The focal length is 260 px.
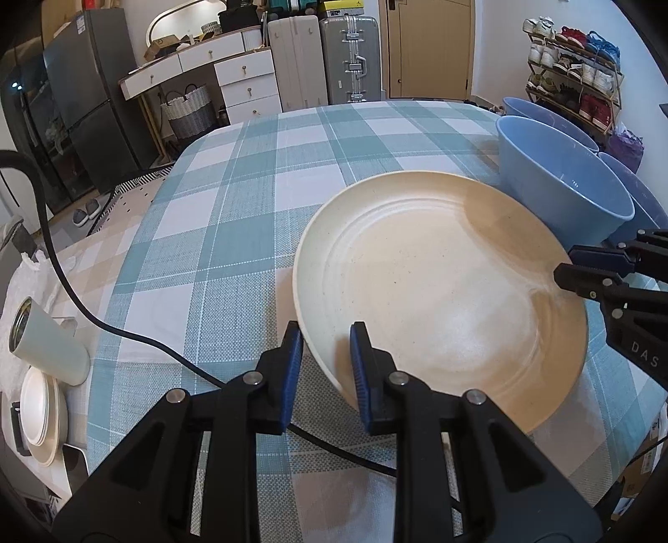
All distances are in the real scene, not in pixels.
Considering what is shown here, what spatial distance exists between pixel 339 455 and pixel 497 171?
16.61 inches

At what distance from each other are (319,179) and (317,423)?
0.284m

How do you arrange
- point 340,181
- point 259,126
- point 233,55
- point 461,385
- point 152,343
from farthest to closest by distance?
point 233,55
point 259,126
point 340,181
point 152,343
point 461,385

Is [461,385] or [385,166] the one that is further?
[385,166]

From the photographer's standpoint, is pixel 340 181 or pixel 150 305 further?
pixel 340 181

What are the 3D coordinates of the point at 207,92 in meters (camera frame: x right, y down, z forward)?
(-0.946, -1.370, 1.545)

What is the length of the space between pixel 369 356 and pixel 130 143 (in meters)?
2.490

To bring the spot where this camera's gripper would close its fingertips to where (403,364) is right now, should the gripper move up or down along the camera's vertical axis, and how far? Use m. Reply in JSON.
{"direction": "down", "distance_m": 0.031}

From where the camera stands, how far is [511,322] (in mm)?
165

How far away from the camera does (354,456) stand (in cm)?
12.8

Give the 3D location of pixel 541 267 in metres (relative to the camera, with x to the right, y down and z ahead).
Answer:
(0.199, 0.003, 0.175)

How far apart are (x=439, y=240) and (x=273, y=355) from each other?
184mm

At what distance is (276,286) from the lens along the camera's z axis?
0.223 meters

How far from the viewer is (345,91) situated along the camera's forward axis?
5.362 ft

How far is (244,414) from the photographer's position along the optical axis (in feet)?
0.200

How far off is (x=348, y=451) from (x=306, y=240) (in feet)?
0.476

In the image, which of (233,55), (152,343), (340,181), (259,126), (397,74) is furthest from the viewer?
(397,74)

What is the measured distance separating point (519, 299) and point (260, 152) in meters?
0.425

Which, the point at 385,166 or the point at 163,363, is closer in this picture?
the point at 163,363

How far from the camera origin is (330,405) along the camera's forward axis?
6.10 inches

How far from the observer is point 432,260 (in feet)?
0.679

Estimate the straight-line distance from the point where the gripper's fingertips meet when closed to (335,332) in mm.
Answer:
25

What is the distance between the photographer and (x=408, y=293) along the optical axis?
0.191 metres

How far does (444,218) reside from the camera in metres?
0.230

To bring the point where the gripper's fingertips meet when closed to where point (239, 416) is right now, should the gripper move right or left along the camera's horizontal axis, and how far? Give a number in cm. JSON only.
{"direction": "left", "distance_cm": 2.4}

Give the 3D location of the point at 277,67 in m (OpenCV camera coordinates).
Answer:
(-0.352, -1.411, 1.417)

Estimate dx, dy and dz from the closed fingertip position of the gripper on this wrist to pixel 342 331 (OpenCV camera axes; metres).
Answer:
(0.010, 0.007, 0.025)
